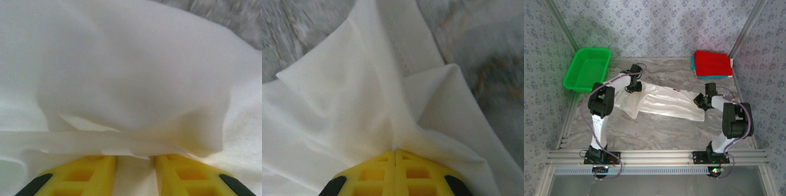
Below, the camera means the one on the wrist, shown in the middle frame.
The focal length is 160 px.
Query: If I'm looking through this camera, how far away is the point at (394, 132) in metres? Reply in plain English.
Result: From the viewpoint of this photo, the point at (394, 132) is 0.087 m away.
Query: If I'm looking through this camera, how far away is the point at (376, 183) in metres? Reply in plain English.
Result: From the viewpoint of this photo, the point at (376, 183) is 0.060 m away.
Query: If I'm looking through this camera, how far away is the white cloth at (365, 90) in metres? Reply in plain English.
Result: From the viewpoint of this photo, the white cloth at (365, 90) is 0.091 m away.
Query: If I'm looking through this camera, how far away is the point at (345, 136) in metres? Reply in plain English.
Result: From the viewpoint of this photo, the point at (345, 136) is 0.099 m away.
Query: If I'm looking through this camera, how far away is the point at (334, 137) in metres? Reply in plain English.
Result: From the viewpoint of this photo, the point at (334, 137) is 0.103 m away.
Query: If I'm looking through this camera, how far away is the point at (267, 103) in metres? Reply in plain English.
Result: From the viewpoint of this photo, the point at (267, 103) is 0.130 m away.
